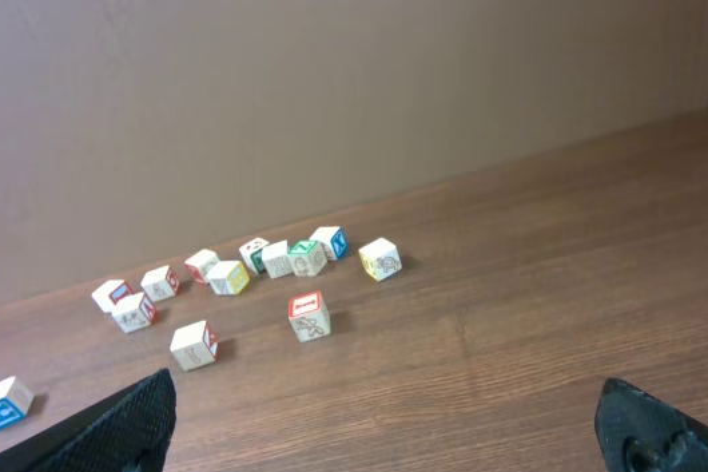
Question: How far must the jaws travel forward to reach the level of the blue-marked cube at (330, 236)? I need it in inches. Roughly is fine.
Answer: 15

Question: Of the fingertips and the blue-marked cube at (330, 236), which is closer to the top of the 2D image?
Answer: the blue-marked cube at (330, 236)

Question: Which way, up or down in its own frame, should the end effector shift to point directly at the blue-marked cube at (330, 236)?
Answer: down

